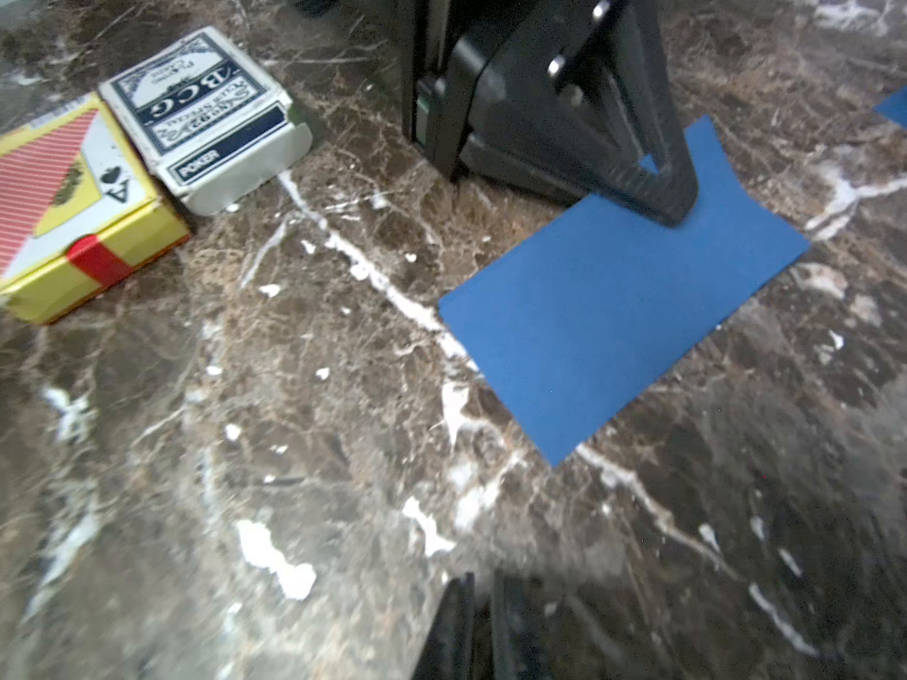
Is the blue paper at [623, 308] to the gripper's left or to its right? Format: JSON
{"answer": "right"}

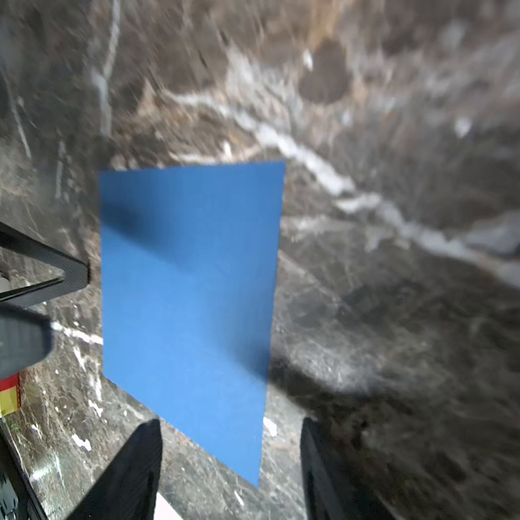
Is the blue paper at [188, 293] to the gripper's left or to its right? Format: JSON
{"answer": "left"}

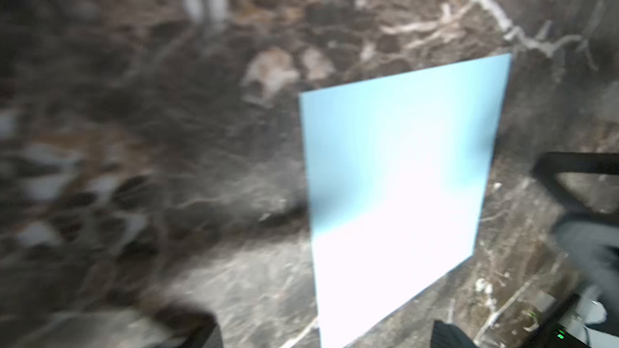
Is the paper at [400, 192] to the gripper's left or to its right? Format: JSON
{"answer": "right"}

